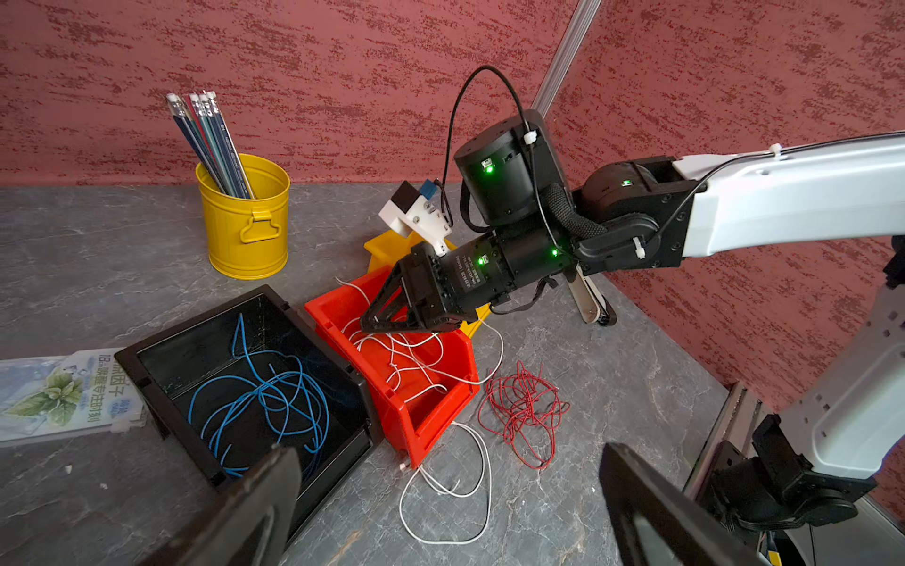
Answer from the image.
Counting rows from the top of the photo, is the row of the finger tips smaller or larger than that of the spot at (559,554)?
smaller
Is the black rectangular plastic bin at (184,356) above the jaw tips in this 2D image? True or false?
true
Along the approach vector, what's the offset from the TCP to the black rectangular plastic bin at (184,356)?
around 157 millimeters
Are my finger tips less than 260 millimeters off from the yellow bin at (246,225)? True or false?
false
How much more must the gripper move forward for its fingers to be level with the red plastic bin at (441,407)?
around 181 millimeters
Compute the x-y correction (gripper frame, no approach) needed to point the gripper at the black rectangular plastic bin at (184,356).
231 millimeters to the left / 92 millimeters down
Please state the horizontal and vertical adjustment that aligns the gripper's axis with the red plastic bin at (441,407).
8 millimeters to the left / 176 millimeters down
